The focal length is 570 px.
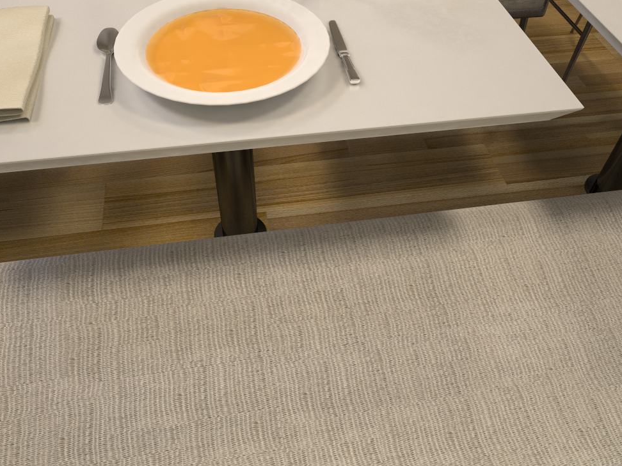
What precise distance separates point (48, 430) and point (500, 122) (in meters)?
0.78

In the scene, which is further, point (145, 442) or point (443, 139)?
point (443, 139)

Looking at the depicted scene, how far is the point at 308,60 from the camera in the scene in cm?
82

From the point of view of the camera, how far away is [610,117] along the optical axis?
203 cm

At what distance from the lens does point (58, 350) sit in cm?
84

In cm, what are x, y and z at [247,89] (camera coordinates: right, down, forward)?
(-9, -20, 79)

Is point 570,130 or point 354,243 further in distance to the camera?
point 570,130

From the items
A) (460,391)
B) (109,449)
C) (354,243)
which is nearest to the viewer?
(109,449)

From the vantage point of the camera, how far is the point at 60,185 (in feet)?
5.69

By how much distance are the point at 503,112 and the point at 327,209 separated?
36.7 inches

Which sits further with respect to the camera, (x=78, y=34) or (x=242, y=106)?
(x=78, y=34)

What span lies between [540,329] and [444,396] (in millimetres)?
199

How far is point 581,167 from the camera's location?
6.08ft

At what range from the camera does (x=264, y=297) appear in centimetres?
90

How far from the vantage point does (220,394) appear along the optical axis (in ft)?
2.74

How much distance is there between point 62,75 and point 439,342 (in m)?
0.70

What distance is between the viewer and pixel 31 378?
824 millimetres

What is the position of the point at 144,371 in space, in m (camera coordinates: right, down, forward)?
(-0.24, 0.20, 0.84)

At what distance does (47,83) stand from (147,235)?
0.84 meters

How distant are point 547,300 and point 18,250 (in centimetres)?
135

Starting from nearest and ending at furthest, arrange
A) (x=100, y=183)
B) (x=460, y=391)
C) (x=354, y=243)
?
(x=460, y=391) < (x=354, y=243) < (x=100, y=183)

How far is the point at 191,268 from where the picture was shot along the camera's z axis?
916 mm

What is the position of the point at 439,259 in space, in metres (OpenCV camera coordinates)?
(0.22, 0.04, 0.95)
